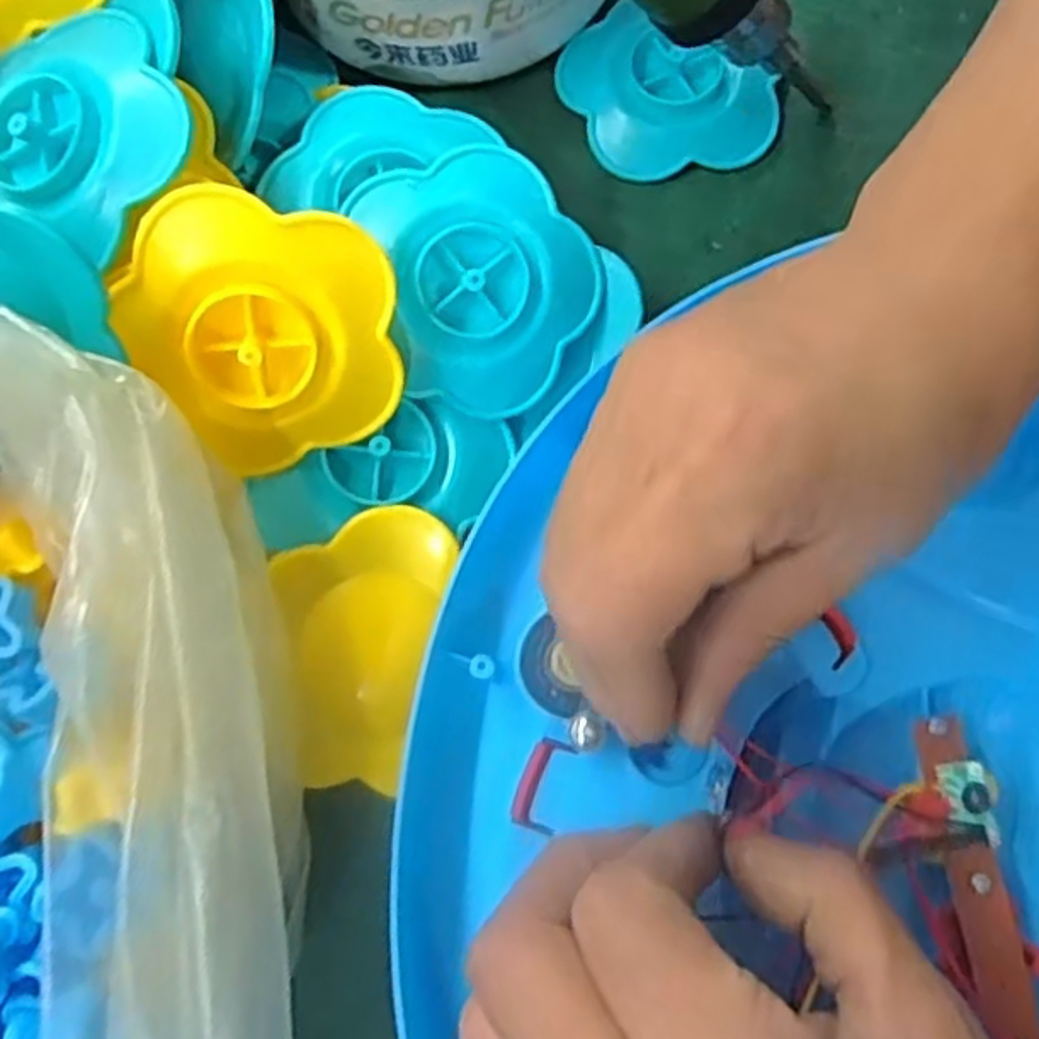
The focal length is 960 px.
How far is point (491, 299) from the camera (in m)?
0.28
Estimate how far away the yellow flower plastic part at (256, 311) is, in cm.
26.6
